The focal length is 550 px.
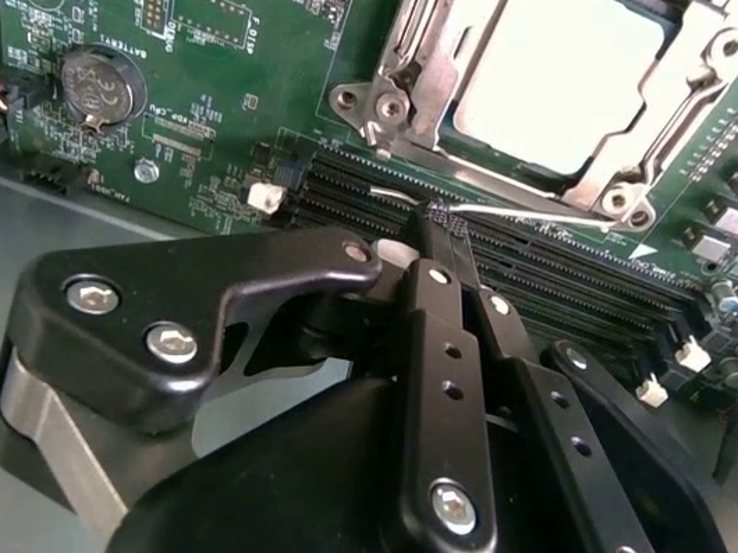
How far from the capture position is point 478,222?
0.17m

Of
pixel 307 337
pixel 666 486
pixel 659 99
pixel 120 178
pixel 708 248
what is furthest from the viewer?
pixel 120 178

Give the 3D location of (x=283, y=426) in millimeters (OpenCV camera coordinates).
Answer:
(-12, 20, 76)

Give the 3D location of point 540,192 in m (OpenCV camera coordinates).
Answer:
(0.050, -0.024, 0.157)

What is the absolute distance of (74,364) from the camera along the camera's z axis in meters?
0.07

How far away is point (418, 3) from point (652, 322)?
0.13 metres

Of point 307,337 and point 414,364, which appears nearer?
point 414,364

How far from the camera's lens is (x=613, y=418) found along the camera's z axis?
0.342 feet

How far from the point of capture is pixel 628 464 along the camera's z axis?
0.10m

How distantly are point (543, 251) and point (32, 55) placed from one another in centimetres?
16.1

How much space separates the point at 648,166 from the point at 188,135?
0.13 meters

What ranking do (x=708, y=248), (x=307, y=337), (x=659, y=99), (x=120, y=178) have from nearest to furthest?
(x=307, y=337)
(x=659, y=99)
(x=708, y=248)
(x=120, y=178)

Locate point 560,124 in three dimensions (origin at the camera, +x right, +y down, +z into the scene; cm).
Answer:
(5.0, -4.0, 14.1)

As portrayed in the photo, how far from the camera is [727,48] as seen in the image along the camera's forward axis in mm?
128

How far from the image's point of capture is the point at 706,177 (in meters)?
0.15

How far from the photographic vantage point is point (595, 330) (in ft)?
0.62

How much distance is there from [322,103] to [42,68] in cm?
8.2

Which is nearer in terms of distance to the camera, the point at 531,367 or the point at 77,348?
the point at 77,348

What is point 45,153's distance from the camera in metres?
0.18

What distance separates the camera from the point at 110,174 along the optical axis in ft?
0.59

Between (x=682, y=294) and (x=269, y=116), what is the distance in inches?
5.55

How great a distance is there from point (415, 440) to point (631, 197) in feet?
0.38

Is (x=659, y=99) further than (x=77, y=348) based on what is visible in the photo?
Yes
